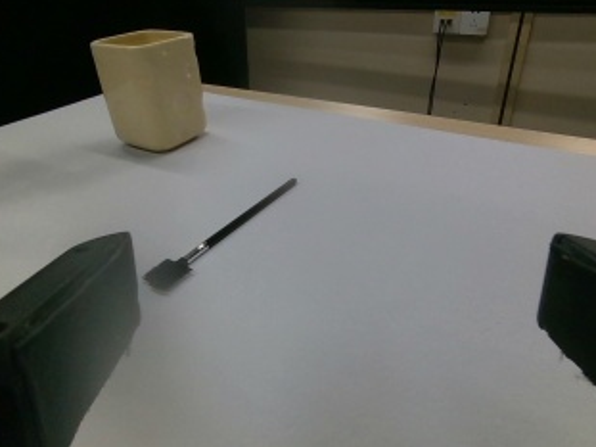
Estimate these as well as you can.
Which vertical edge of the frame is the closest one to the cup, left or right?
=> Left.
Nudging the cup so it sits further from the image's vertical centre line means moving it which way, right or left?
=> Left.
